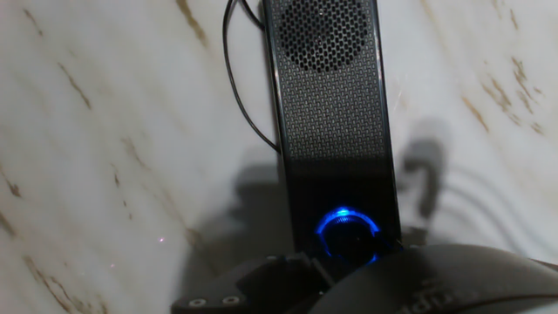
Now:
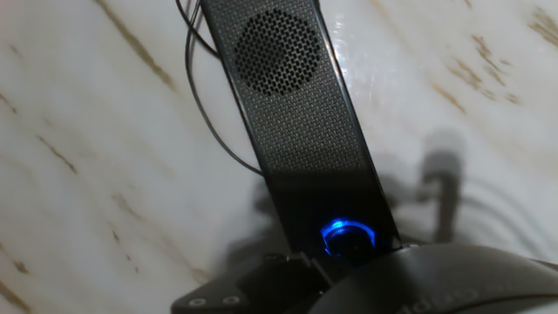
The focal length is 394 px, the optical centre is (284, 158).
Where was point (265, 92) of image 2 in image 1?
[302, 65]
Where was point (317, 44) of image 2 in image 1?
[365, 28]
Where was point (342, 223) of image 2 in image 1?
[346, 212]
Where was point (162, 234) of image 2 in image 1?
[163, 187]
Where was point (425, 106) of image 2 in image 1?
[450, 117]
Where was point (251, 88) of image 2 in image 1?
[289, 58]
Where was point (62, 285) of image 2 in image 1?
[52, 216]
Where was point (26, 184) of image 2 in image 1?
[37, 108]
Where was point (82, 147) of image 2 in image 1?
[101, 84]
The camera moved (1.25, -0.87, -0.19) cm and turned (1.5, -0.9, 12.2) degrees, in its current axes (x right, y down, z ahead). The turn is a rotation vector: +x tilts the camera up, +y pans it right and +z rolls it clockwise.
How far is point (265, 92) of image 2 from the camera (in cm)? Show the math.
Match in image 1: (302, 65)
Lens distortion: small
With the camera's turn undone = (302, 65) rotated by (-1.5, 0.9, -12.2) degrees = (289, 73)
Parallax in x = 289 - 265 = 24 px
Pixels from centre = 289 - 284 = 5 px
Depth = (focal length * move right - pixels from centre * move ahead) / parallax = (394 * 1.25 - 5 * (-0.19)) / 24 = (492.5 - (-0.95)) / 24 = 493.45 / 24 = 20.6 cm
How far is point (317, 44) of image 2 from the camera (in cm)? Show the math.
Match in image 1: (365, 28)
Lens distortion: small
With the camera's turn undone = (365, 28) rotated by (-1.5, 0.9, -12.2) degrees = (343, 24)
Parallax in x = 343 - 317 = 26 px
Pixels from centre = 343 - 284 = 59 px
Depth = (focal length * move right - pixels from centre * move ahead) / parallax = (394 * 1.25 - 59 * (-0.19)) / 26 = (492.5 - (-11.21)) / 26 = 503.71 / 26 = 19.4 cm
